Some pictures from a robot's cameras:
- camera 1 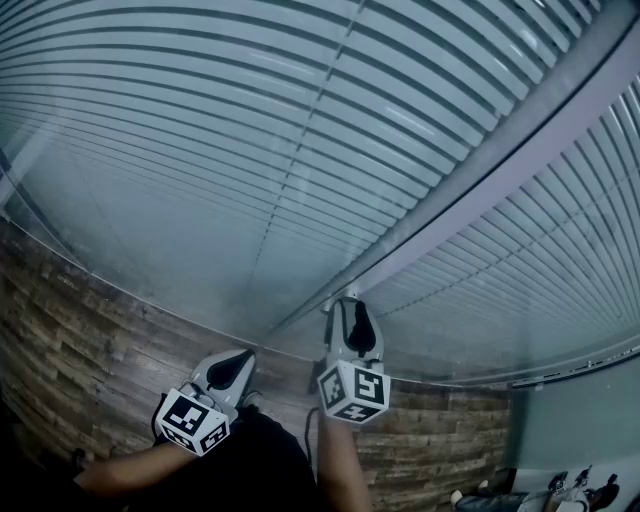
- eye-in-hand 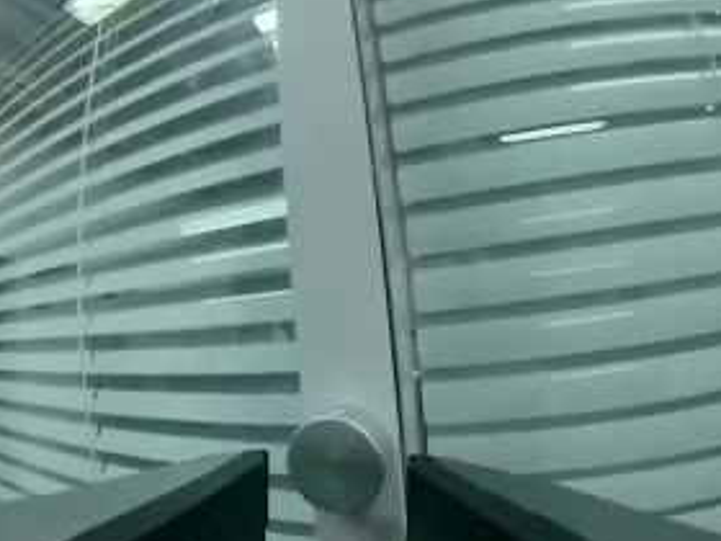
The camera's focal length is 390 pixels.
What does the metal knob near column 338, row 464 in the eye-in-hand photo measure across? Approximately 0.030 m.
